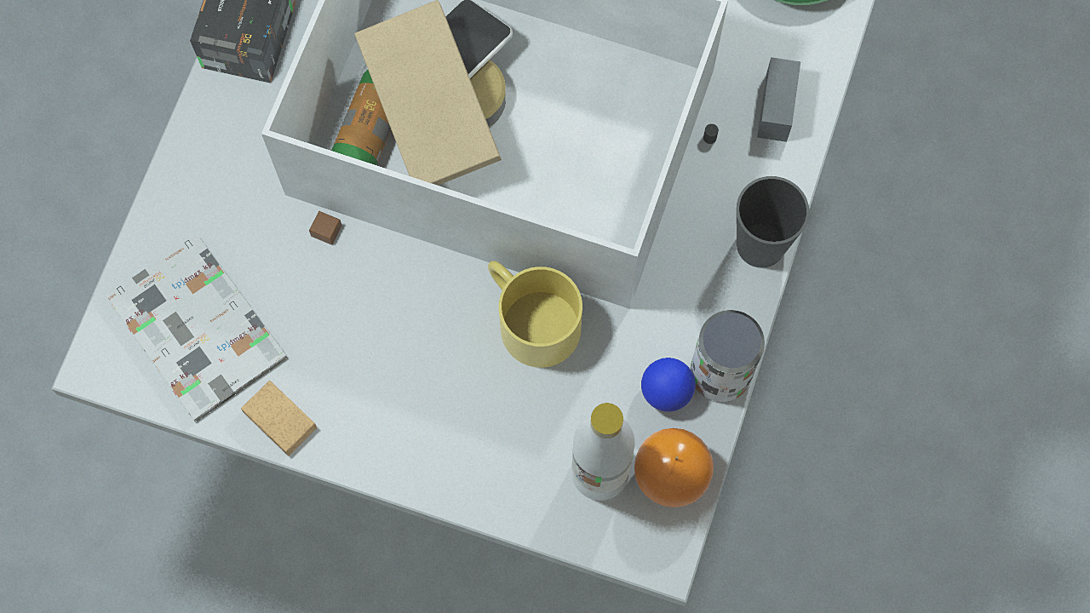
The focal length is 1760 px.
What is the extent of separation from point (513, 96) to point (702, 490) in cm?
50.0

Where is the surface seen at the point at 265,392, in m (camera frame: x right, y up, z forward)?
(-0.294, -0.090, 1.847)

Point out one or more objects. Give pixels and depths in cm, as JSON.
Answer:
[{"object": "book", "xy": [196, 328], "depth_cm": 187.7}, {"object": "mug", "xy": [538, 314], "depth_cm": 189.0}]

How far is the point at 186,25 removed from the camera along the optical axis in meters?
2.862

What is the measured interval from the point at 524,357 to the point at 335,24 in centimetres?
41.2

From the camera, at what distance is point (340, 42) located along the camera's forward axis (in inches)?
76.04

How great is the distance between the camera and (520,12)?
6.561 feet

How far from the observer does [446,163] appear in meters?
1.855

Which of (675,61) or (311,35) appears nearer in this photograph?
(311,35)

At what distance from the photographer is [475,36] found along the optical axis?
76.19 inches

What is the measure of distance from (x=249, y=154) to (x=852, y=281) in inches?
44.29

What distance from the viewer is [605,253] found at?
5.764 feet

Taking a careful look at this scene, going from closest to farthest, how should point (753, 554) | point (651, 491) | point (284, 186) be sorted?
1. point (651, 491)
2. point (284, 186)
3. point (753, 554)

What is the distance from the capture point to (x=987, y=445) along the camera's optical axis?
8.683 feet

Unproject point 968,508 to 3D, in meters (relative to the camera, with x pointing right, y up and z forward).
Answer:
(0.631, -0.301, 2.617)

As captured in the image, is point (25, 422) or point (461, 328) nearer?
point (461, 328)

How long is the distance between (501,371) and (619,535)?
0.706 ft

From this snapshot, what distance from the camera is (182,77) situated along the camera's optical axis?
2834 millimetres
